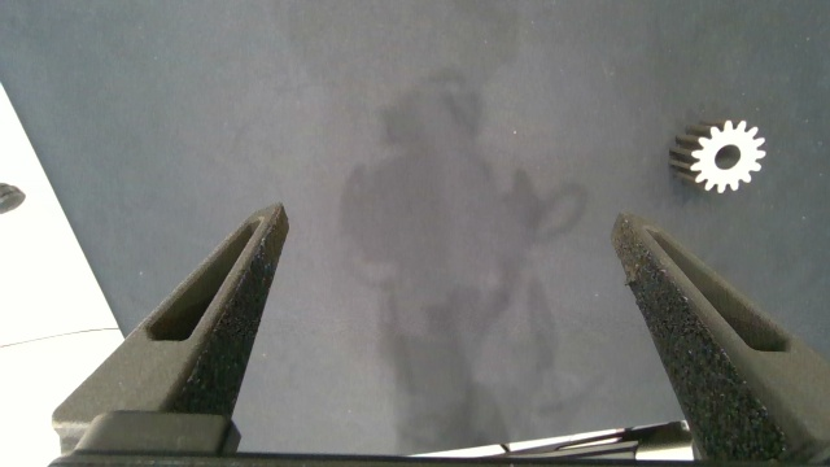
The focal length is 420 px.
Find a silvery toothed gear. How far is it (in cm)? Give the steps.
Pixel: (716, 155)
Endpoints: (717, 122), (717, 186)
Size in pixels = 186 − 122 = 64 px
True size ≈ 3.8 cm
Depth = focal length × true size / size in pixels = 420 × 3.8 / 64 = 24.9 cm
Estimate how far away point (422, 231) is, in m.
0.296
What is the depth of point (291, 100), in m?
0.270
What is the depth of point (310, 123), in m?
0.275
